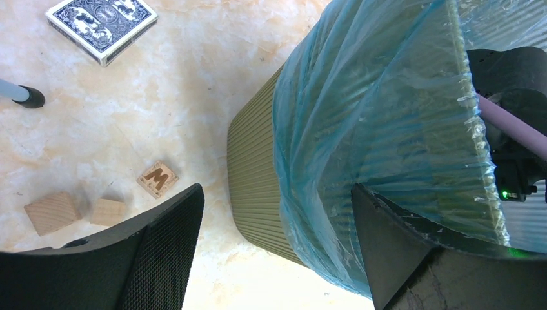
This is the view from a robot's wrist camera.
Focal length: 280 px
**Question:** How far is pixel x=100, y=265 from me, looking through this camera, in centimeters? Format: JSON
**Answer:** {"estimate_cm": 6.3}

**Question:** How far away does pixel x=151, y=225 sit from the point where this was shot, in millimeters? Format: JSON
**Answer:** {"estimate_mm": 90}

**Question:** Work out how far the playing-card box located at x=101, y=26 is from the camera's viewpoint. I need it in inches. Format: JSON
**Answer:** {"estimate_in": 11.8}

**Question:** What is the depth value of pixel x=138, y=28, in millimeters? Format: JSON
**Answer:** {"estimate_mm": 319}

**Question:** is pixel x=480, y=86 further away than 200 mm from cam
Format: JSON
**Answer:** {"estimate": false}

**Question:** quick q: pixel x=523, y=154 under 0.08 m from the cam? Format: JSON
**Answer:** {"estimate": false}

